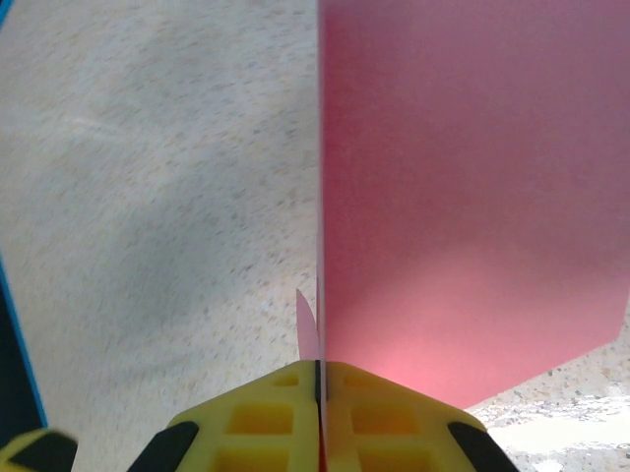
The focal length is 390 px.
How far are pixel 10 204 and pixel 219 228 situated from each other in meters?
0.397

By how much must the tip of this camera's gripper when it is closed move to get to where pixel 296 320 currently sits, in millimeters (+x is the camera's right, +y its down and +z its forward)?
(-15, 20, 168)

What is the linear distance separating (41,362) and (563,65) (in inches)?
24.87

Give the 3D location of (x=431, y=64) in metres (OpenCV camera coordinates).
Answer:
(0.052, -0.079, 0.172)

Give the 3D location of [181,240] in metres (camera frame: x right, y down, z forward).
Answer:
(-0.112, 0.000, 0.319)

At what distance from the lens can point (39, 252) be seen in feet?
1.547

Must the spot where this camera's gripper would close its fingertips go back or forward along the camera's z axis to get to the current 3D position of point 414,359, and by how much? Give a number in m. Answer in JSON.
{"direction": "forward", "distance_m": 0.093}

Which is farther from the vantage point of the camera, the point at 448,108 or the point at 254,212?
the point at 254,212

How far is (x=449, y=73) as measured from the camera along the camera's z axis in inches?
6.73

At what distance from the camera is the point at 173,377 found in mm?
347

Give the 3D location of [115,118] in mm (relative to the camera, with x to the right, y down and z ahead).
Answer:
(-184, -112, 351)

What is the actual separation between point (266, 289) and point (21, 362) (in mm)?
488

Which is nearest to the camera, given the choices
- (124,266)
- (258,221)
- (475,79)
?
(475,79)

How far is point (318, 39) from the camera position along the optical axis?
225 mm

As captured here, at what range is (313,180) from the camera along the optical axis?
0.791 feet

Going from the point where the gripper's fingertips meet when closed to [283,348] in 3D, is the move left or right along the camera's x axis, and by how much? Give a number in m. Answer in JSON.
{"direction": "left", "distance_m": 0.025}

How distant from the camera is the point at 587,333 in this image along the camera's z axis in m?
0.170

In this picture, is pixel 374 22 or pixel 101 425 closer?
pixel 374 22

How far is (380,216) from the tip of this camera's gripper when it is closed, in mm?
103

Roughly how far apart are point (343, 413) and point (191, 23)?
1.001ft

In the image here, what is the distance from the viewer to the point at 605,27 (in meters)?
0.155

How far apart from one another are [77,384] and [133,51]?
38.3 centimetres

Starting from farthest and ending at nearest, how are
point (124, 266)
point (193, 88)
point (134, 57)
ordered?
point (124, 266) → point (134, 57) → point (193, 88)

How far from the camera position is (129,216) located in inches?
14.03

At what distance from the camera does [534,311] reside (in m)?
0.174

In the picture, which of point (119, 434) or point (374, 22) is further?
point (119, 434)
